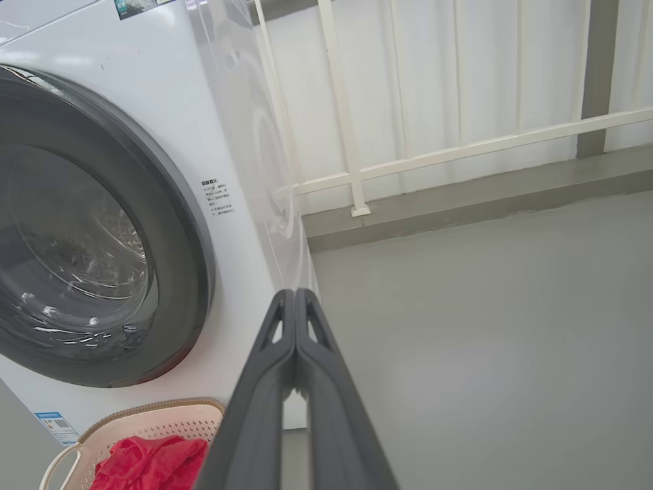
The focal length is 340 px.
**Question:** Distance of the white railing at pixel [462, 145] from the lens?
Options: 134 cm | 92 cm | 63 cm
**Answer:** 134 cm

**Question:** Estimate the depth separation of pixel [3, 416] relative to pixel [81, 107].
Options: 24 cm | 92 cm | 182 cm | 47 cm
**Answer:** 47 cm

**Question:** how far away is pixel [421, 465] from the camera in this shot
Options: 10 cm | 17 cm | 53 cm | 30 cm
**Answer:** 53 cm

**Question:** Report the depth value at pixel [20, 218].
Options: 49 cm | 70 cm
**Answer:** 49 cm

